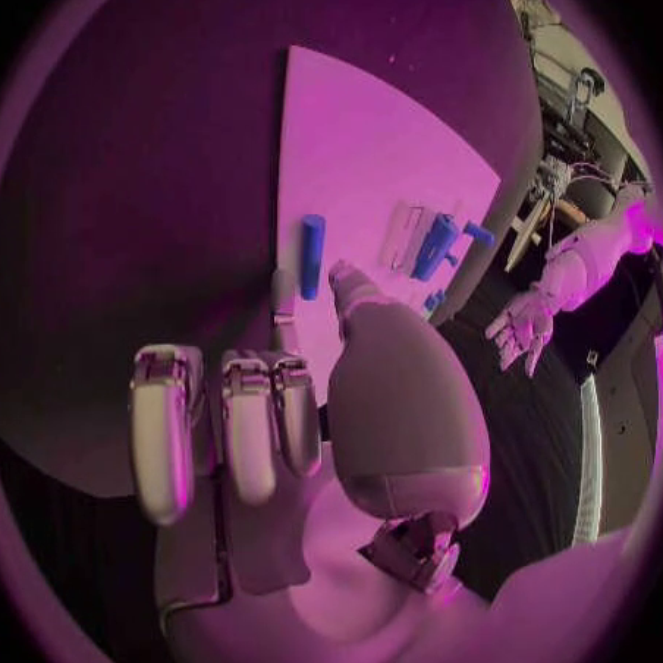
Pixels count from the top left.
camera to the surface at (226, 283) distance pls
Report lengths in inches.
4.7
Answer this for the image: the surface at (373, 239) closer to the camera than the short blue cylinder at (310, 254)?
no
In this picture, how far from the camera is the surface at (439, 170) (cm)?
15.7
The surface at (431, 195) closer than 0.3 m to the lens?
yes
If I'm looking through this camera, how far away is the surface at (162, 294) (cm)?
9.3
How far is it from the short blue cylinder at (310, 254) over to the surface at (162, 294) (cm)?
9.8
